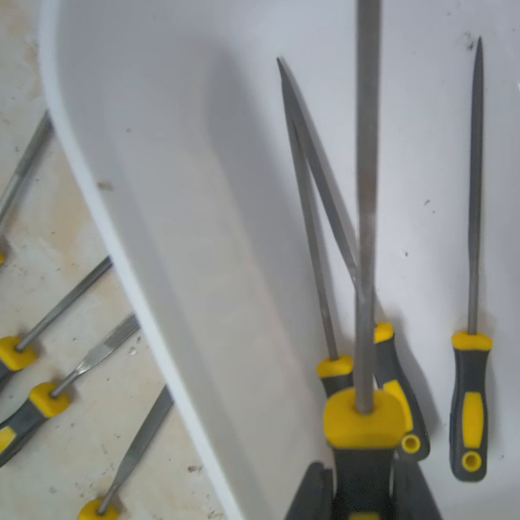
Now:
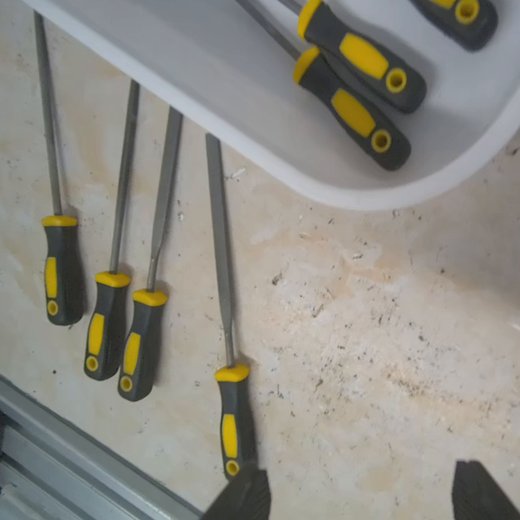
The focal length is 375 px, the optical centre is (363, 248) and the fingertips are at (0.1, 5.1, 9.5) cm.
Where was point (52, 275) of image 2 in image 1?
out of view
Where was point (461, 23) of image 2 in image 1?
[463, 466]
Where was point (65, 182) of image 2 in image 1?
[14, 213]
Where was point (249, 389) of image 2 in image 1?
out of view
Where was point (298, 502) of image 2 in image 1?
out of view
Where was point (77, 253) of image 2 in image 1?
out of view
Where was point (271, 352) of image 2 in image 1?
[148, 516]
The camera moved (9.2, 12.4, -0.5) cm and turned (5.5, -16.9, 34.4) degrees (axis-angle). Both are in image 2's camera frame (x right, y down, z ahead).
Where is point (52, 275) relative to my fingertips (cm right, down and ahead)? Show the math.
In image 1: out of view, so can't triangulate
Estimated depth ≈ 22.1 cm
Right of the camera ≈ -18.4 cm
Down from the camera ≈ 1.4 cm
Offset = (right, down, depth) − fingertips = (-18.4, 1.4, 22.1) − (0.1, 5.1, 9.5) = (-18.5, -3.7, 12.6) cm
Between the fingers? no
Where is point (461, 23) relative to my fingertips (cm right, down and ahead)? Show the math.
In image 1: (463, 466)
Lens distortion: small, but non-square pixels can throw off triangulation
Estimated depth ≈ 13.7 cm
Right of the camera ≈ 3.6 cm
Down from the camera ≈ -7.7 cm
Offset = (right, down, depth) − fingertips = (3.6, -7.7, 13.7) − (0.1, 5.1, 9.5) = (3.5, -12.8, 4.2) cm
Between the fingers? no
